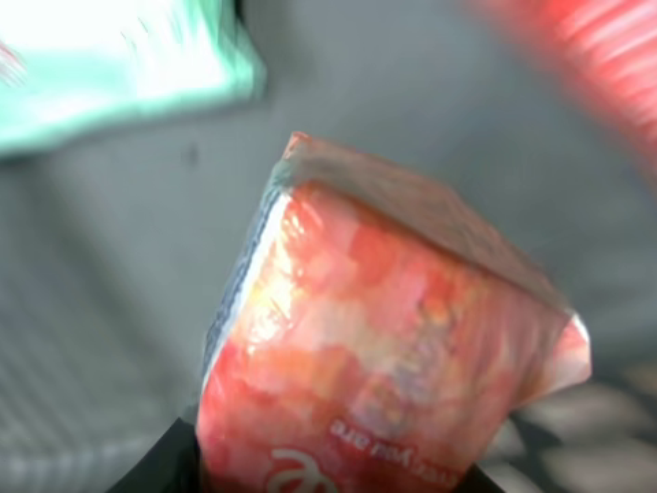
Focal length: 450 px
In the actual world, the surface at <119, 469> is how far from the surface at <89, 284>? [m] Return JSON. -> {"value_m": 0.085}
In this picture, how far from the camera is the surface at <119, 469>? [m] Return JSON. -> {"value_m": 0.186}
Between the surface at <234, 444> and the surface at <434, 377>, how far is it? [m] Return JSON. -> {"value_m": 0.029}
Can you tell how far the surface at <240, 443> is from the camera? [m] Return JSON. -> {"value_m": 0.061}
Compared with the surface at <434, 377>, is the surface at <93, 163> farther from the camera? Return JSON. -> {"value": true}
